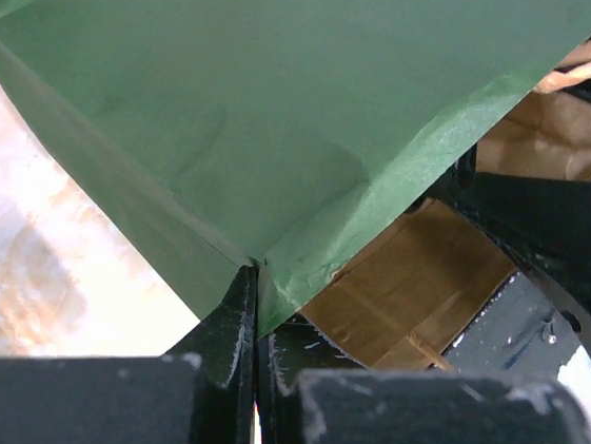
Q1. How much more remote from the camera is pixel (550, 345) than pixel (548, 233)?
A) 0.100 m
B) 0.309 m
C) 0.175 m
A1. B) 0.309 m

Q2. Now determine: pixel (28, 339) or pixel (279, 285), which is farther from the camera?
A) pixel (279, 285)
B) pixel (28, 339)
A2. B) pixel (28, 339)

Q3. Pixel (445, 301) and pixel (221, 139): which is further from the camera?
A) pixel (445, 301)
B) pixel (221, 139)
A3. A) pixel (445, 301)

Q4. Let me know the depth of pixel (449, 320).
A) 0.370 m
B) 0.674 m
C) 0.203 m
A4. C) 0.203 m

